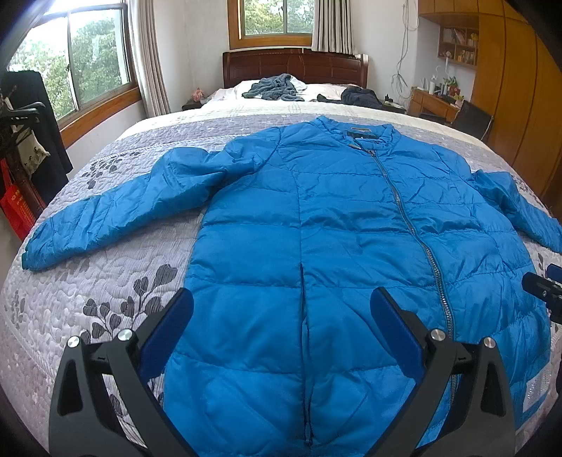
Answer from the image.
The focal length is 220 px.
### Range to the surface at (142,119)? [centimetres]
Its depth is about 154.7 centimetres.

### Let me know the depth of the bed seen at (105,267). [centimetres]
The bed seen at (105,267) sits about 20.2 centimetres away.

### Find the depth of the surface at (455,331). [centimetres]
Its depth is about 13.4 centimetres.

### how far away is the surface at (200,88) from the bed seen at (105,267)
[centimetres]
Straight line: 303.1 centimetres.

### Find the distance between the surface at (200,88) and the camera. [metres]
That's 2.305 metres.

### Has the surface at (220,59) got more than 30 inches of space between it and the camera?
Yes

